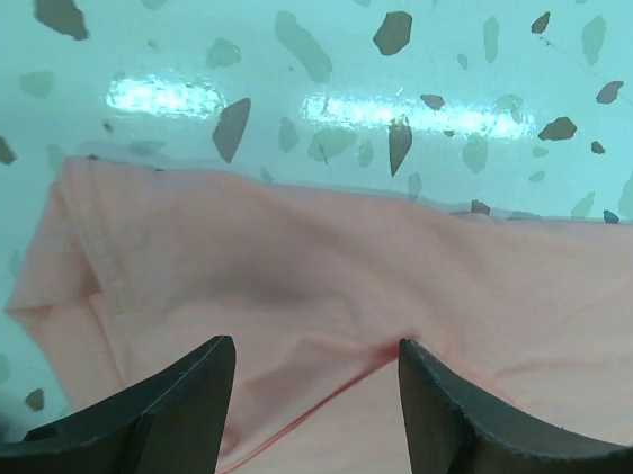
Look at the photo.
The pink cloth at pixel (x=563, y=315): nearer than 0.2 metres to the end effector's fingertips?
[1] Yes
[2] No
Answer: 1
